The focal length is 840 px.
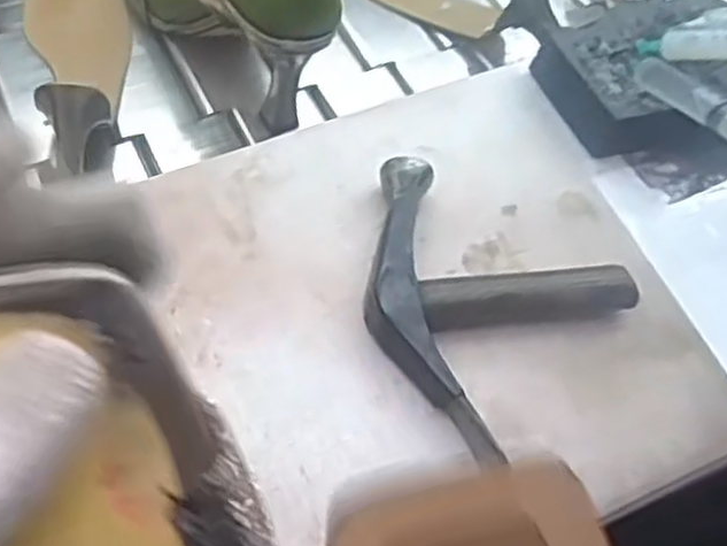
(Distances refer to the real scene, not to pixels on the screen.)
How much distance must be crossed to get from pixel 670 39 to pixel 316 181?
21.8 cm

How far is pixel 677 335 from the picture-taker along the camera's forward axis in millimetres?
463

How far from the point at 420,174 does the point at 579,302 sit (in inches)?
3.99

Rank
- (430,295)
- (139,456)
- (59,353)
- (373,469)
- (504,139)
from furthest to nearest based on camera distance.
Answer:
(504,139) > (430,295) > (373,469) > (139,456) > (59,353)

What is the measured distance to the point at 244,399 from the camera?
396mm

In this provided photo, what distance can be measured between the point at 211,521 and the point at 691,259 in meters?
0.38

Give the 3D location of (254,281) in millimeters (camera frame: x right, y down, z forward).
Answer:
(-58, 4, 434)

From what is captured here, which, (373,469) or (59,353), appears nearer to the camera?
(59,353)

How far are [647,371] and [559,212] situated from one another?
98mm

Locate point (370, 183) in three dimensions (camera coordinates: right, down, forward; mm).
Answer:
(2, -51, 480)

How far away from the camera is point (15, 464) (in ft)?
0.49

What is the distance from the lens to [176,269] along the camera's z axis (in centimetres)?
41.9

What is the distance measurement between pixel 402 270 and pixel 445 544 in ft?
0.75

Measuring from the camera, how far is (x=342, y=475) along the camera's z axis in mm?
391

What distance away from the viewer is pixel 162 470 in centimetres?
17.9

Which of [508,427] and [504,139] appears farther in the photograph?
[504,139]

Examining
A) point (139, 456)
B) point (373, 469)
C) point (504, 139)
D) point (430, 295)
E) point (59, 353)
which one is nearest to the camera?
point (59, 353)

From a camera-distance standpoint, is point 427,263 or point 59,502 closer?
point 59,502

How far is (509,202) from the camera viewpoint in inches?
19.45

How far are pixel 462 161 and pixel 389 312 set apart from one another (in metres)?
0.13

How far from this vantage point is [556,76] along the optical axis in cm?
55.2

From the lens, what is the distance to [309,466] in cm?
39.2

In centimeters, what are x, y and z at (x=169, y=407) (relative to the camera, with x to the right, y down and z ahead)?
(-4.2, 2.9, 17.9)
